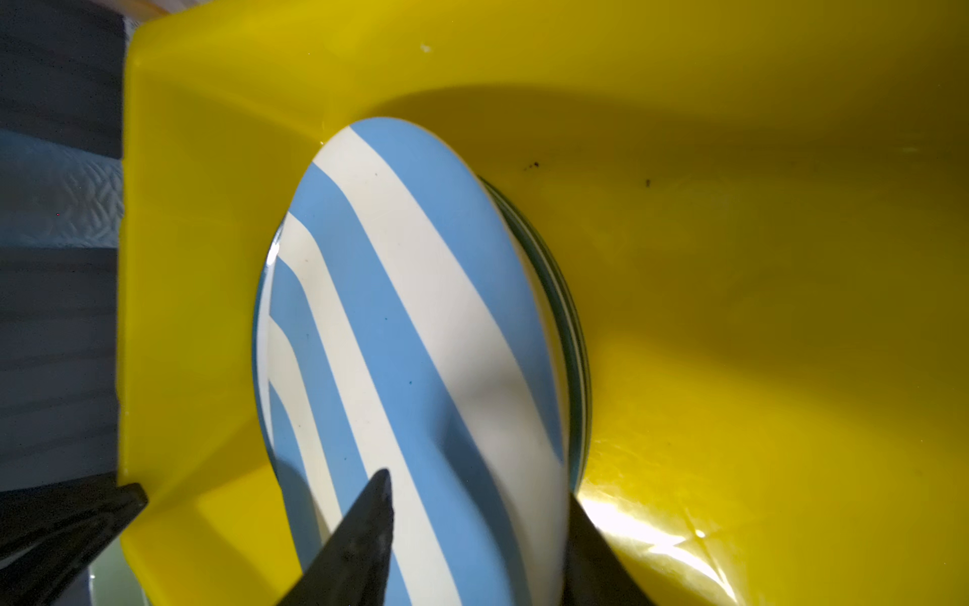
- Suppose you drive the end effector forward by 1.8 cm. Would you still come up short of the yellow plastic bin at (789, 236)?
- Yes
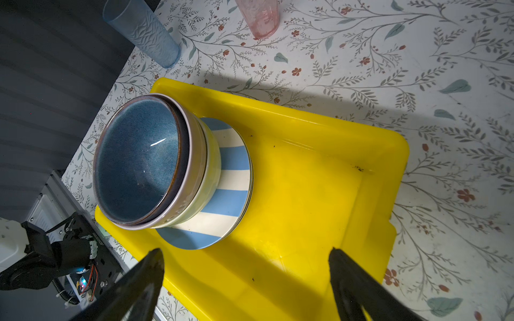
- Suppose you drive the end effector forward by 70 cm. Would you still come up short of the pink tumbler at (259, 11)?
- No
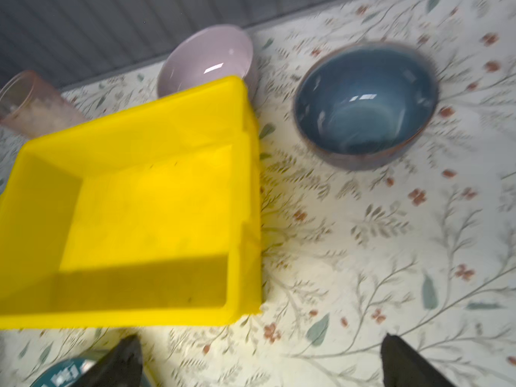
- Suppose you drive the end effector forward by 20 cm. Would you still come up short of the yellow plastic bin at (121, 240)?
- Yes
